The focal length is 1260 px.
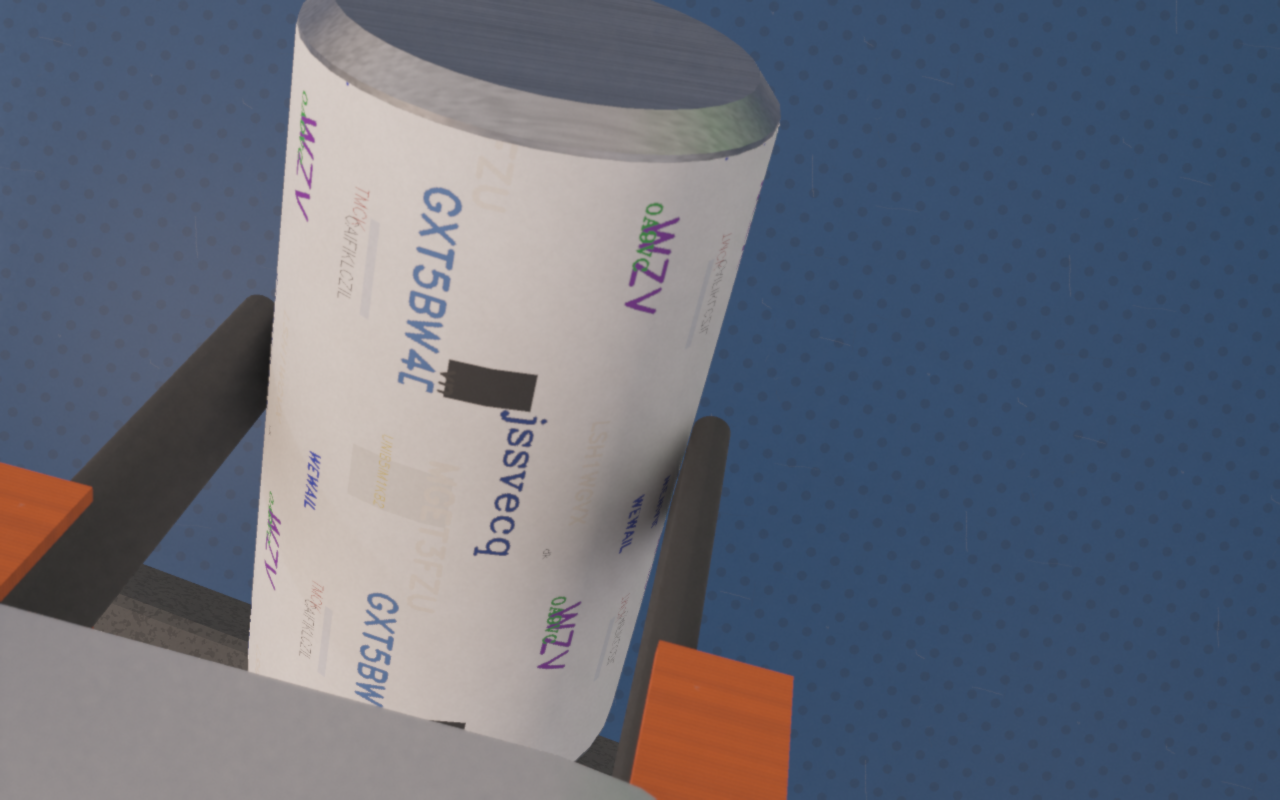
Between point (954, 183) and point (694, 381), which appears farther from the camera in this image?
point (954, 183)

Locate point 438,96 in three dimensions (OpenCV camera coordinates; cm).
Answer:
(-2.3, -3.5, 14.5)

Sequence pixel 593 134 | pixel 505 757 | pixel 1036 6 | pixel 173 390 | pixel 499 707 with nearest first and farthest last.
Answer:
pixel 505 757 → pixel 593 134 → pixel 173 390 → pixel 499 707 → pixel 1036 6

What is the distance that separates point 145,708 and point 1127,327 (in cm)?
110.2

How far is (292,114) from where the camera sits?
0.166m

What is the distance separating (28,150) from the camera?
3.568ft

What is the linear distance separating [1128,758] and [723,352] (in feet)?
1.676

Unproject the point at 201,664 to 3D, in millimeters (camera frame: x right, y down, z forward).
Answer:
(-36, 22, 105)

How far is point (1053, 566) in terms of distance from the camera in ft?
3.643

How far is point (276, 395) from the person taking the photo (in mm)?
184

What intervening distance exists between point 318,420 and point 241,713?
0.077 m

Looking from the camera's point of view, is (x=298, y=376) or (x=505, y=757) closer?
(x=505, y=757)

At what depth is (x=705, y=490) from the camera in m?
0.176

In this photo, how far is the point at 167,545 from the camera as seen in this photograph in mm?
1111

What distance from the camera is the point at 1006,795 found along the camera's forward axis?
1.125m

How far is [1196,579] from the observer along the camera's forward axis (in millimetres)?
1111

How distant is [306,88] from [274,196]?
3.219ft
